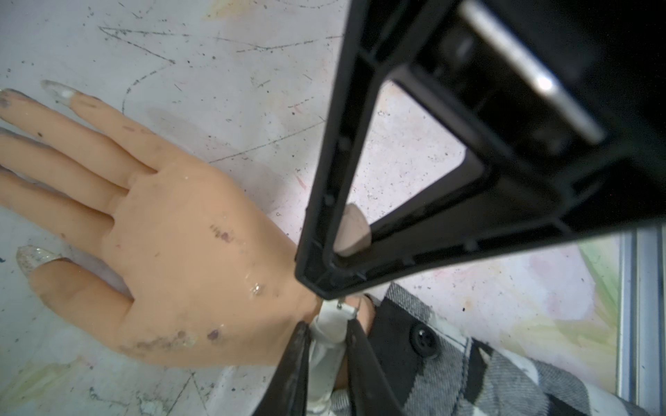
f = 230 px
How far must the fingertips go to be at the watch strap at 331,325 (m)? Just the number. 0.007
